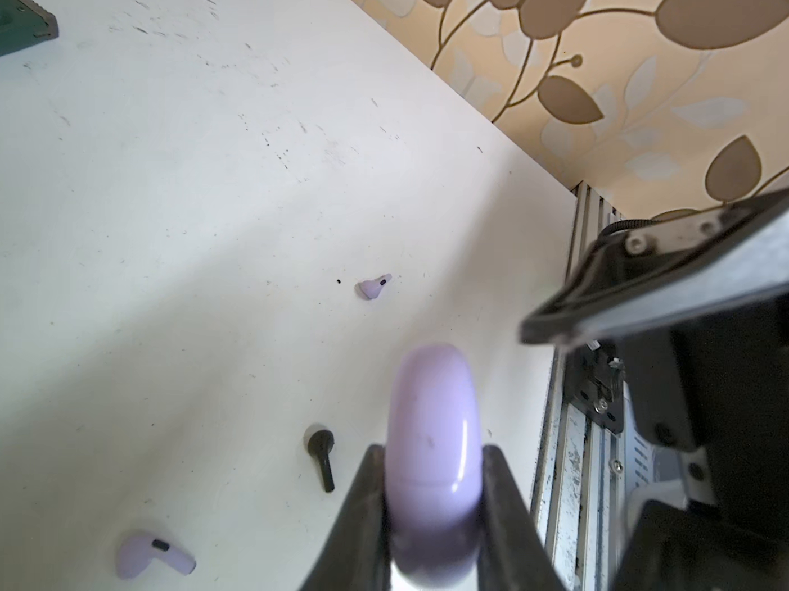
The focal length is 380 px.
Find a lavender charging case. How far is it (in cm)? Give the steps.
Location: (433, 423)
Opposite edges: (385, 465), (481, 465)
Span in pixels = 481 − 385 = 96 px
Physical span ≈ 1.9 cm
Depth = focal length × physical span ÷ span in pixels = 380 × 1.9 ÷ 96 = 7.5 cm
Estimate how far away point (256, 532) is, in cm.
20.1
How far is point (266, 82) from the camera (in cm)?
38.5
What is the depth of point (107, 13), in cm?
32.8
